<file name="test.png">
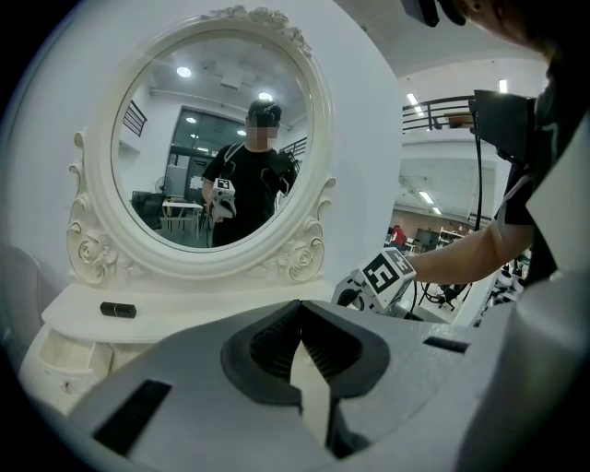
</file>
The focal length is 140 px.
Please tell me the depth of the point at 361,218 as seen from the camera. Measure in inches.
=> 20.8
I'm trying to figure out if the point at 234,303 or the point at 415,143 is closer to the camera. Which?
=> point at 234,303
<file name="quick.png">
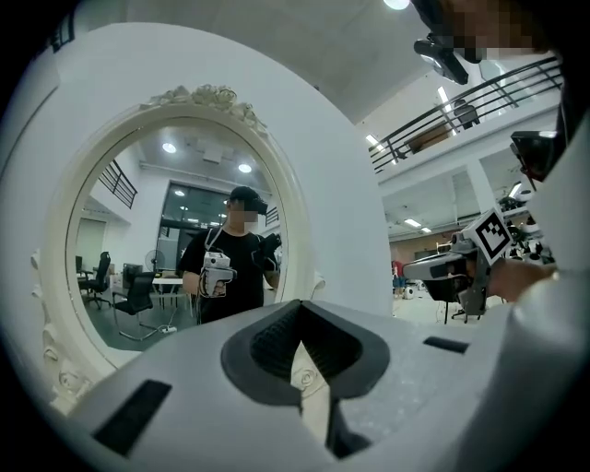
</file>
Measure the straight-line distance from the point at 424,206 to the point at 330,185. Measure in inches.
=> 169.6
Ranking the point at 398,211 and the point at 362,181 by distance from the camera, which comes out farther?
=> point at 398,211
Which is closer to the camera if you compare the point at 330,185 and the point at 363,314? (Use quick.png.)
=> point at 363,314
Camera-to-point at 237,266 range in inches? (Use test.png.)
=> 11.3
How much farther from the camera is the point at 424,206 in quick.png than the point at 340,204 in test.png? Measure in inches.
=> 102.1
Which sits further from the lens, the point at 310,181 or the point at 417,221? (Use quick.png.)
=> point at 417,221
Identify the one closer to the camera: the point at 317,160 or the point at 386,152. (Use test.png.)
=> point at 317,160
